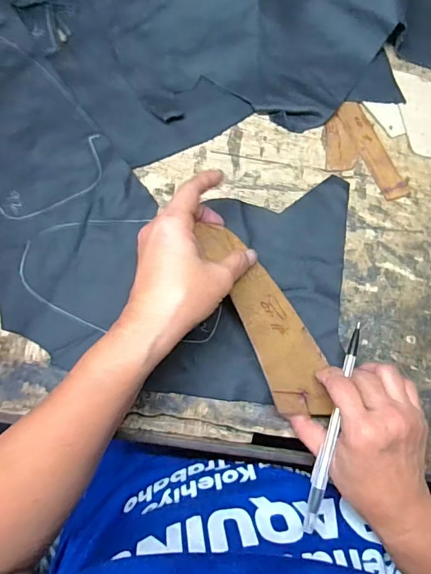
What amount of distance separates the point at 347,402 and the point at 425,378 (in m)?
0.110

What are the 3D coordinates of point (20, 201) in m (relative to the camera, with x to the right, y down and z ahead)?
(-0.160, -0.072, 0.393)

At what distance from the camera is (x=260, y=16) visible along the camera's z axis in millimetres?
396

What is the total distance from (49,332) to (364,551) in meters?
0.299

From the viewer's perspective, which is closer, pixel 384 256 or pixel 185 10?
pixel 384 256

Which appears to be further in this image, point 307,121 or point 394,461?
point 307,121

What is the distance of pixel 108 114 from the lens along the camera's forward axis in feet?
1.318

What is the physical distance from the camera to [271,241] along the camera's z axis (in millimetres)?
373

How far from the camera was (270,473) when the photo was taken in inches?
14.26

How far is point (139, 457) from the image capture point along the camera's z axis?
432mm

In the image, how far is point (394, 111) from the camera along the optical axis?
15.17 inches

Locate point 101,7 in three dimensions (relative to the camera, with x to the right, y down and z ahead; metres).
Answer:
(-0.099, -0.256, 0.417)

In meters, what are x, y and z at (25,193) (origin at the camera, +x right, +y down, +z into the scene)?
(-0.156, -0.079, 0.394)

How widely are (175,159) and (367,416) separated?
275 mm

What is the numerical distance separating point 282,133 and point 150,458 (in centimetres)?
33.9

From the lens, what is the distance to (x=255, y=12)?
39.6 centimetres

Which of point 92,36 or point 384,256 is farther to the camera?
point 92,36

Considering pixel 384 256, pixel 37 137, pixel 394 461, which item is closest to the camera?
pixel 394 461

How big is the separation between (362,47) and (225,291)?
11.15 inches

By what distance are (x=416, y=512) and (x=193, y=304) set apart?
211 millimetres

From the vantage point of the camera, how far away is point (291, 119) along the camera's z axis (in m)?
0.388

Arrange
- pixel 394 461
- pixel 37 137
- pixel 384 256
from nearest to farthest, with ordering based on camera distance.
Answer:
pixel 394 461 → pixel 384 256 → pixel 37 137

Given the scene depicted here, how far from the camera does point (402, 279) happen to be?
0.359 m
